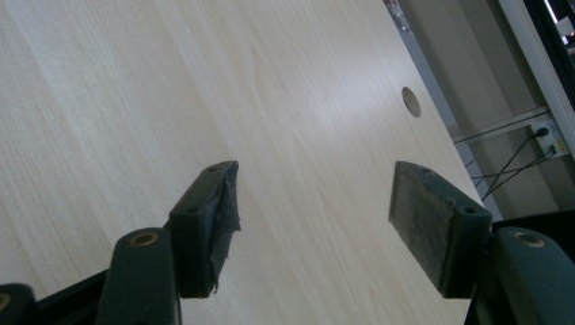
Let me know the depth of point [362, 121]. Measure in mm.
About 336 mm.
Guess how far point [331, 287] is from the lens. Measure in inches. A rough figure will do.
It's about 9 in away.
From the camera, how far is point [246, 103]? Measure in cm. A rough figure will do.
It's roughly 23 cm from the lens.
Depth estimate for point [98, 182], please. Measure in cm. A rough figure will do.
About 15 cm.
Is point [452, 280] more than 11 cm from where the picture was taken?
nope
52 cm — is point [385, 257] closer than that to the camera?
yep
